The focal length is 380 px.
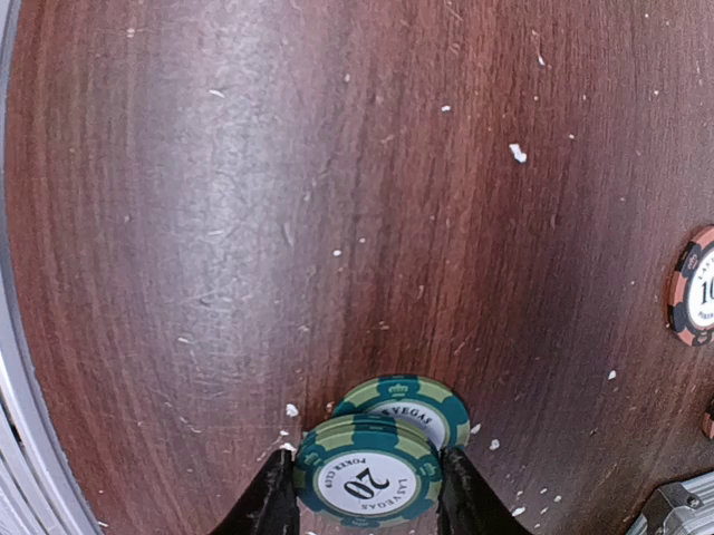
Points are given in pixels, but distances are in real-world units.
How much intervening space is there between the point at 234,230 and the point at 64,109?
67 mm

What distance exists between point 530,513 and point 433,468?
0.07 meters

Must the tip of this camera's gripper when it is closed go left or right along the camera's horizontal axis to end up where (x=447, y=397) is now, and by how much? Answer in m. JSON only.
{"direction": "right", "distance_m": 0.021}

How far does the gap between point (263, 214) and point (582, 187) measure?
0.08 m

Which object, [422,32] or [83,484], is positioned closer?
[422,32]

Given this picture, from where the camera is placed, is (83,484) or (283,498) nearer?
(283,498)

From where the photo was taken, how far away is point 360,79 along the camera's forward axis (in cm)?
7.7

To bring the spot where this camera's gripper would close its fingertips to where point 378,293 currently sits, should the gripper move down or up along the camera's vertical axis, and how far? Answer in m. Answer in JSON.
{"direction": "up", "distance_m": 0.048}

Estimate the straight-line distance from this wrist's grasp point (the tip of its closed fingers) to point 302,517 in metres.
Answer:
0.05

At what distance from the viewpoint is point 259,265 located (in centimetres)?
8.9

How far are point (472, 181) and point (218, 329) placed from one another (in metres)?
0.07

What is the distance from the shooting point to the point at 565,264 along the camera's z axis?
0.09m

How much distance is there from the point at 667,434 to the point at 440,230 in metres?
0.12

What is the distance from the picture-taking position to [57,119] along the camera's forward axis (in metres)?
0.08

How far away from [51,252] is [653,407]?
0.20 m

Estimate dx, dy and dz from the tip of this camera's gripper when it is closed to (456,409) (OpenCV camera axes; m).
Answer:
(0.024, -0.016, 0.002)

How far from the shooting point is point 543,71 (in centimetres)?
7.4

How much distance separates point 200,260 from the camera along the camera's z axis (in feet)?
0.29

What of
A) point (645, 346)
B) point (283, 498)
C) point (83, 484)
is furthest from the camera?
point (83, 484)

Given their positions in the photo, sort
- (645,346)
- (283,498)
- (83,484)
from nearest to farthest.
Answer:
(283,498) < (645,346) < (83,484)

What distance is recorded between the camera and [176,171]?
0.273ft

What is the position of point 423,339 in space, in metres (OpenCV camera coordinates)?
(0.015, 0.018, 0.092)

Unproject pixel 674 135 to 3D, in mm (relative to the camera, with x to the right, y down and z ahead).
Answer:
(86, -36, 75)

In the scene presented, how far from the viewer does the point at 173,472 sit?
109mm

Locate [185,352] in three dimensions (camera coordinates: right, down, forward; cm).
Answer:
(-4.9, 2.4, 9.6)

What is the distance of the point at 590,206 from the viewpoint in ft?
0.27
